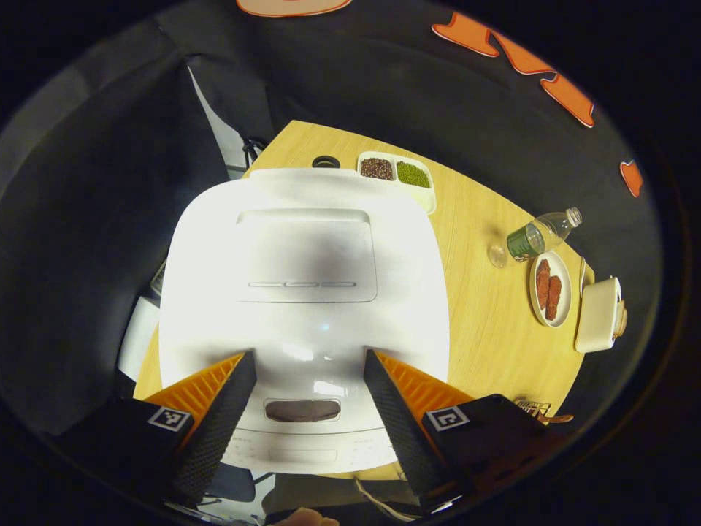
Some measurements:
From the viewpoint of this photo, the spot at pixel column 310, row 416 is 13 centimetres away.
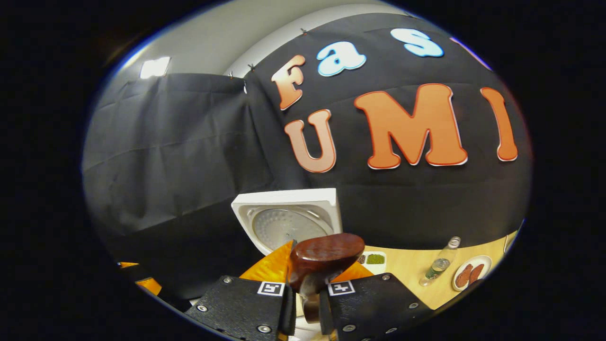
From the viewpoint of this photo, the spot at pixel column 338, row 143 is 60 centimetres away.
